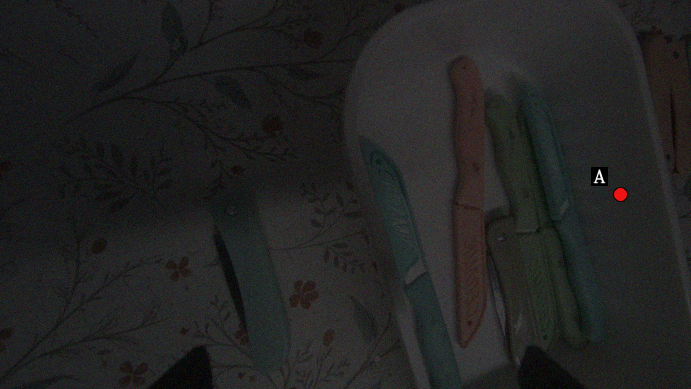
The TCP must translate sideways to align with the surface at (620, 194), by 15.5 centimeters right.
